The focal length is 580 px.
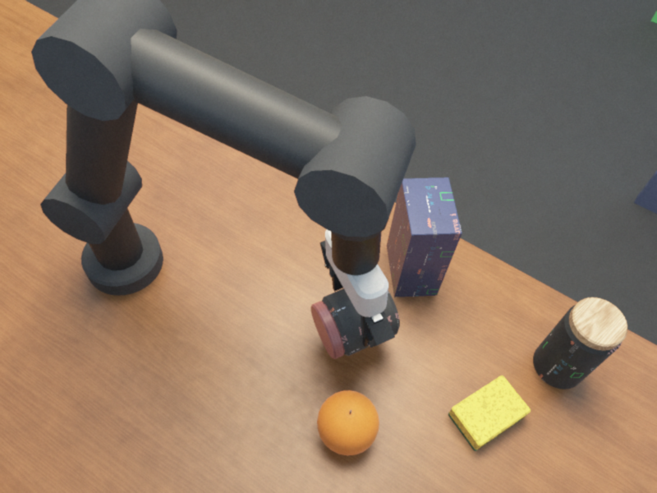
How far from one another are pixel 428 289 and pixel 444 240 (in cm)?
13.0

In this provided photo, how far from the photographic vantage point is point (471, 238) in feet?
6.497

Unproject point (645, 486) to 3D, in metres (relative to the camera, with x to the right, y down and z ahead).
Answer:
(0.402, 0.304, 0.735)

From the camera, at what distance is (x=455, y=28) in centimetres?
262.7

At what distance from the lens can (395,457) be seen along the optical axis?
29.22 inches

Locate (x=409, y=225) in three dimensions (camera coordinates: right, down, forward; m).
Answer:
(0.104, -0.027, 0.747)

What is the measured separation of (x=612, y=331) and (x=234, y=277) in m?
0.520

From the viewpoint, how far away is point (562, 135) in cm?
227.6

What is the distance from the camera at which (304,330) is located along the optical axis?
835mm

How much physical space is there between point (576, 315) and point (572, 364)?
0.073 meters

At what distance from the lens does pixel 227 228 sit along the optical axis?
3.048 ft

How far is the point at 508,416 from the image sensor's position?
74.9 cm

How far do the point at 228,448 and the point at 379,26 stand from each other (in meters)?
2.277

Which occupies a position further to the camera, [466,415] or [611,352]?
[466,415]

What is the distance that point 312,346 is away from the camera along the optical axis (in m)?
0.822

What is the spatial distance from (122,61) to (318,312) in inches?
15.00

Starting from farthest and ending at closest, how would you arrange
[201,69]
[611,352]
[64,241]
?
1. [64,241]
2. [611,352]
3. [201,69]

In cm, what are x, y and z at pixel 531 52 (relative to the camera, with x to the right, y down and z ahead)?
(89.6, -85.6, 255.5)

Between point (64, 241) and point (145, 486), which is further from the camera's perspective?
point (64, 241)

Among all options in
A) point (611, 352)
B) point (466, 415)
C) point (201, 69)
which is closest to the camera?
point (201, 69)

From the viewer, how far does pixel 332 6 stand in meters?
2.682

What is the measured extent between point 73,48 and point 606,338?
63.8cm

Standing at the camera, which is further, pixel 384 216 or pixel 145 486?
pixel 145 486
